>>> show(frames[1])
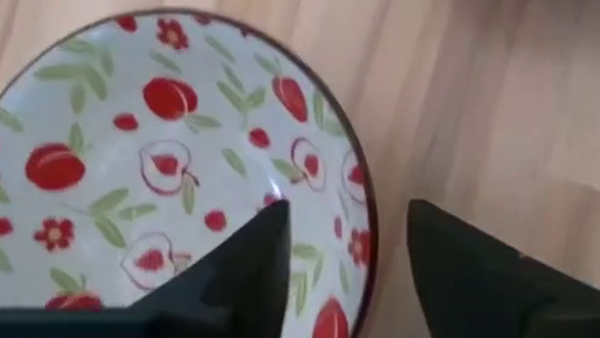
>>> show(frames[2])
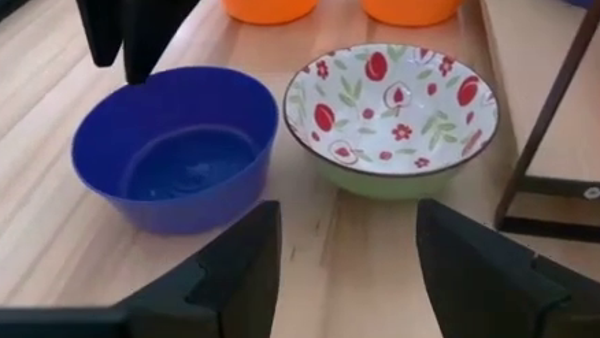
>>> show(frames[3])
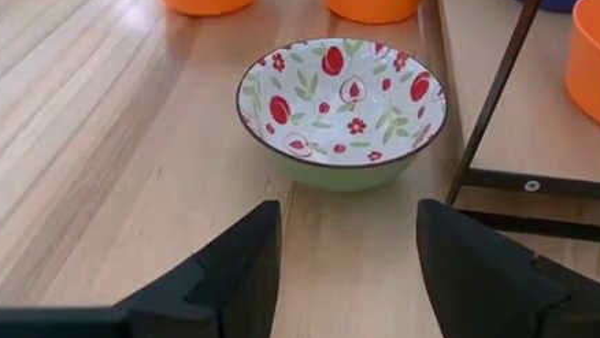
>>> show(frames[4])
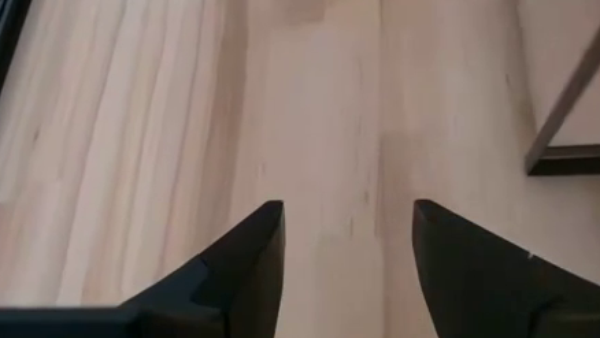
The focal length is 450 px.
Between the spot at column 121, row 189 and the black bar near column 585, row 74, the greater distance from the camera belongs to the spot at column 121, row 189.
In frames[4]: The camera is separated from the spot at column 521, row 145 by 28 centimetres.
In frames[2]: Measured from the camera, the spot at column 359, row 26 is 42 centimetres away.
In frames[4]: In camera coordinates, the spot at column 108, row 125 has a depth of 39 centimetres.
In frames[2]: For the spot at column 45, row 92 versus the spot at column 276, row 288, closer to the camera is the spot at column 276, row 288.
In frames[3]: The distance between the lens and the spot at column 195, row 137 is 31 centimetres.
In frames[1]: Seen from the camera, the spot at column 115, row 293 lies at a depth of 16 centimetres.
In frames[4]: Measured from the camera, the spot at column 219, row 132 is 35 centimetres away.
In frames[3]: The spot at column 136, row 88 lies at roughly 35 centimetres from the camera.
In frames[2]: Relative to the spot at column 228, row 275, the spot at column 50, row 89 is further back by 30 centimetres.
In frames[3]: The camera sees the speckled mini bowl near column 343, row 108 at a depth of 30 centimetres.
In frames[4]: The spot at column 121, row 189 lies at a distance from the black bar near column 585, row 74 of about 33 centimetres.
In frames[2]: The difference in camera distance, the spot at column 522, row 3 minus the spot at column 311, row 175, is 5 centimetres.
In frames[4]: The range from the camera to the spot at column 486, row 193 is 28 centimetres.
